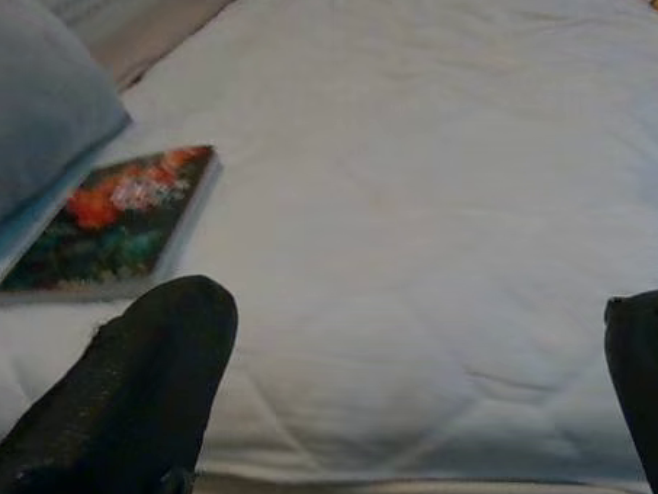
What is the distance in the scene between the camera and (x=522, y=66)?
2.200ft

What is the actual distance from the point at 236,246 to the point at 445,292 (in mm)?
178

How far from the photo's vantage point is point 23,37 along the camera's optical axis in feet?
2.03

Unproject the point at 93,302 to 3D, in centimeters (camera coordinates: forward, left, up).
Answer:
(45.6, 17.5, -4.2)

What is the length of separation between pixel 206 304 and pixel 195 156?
1.684 ft

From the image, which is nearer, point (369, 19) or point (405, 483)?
point (405, 483)

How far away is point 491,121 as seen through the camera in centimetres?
57.3

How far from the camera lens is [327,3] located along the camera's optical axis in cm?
103.9

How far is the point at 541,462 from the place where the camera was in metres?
0.34

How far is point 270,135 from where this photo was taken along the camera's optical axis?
64.6 centimetres

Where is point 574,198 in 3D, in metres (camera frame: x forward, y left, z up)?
(0.446, -0.190, 0.038)

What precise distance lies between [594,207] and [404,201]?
148mm

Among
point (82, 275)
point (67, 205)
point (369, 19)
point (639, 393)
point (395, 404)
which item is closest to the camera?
point (639, 393)

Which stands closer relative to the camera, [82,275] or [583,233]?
[583,233]

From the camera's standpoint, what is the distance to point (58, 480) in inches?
2.28

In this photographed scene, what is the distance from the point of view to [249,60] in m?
0.88

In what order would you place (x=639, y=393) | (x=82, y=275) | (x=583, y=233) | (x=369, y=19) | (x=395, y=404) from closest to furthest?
(x=639, y=393), (x=395, y=404), (x=583, y=233), (x=82, y=275), (x=369, y=19)

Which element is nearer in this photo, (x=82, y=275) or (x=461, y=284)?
(x=461, y=284)

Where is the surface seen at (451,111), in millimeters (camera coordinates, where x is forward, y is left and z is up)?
(609, -126, 140)

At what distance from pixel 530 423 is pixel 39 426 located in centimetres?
32.8

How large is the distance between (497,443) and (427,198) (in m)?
0.21

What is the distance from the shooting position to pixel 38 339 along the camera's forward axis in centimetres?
43.8

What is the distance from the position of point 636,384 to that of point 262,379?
12.56 inches
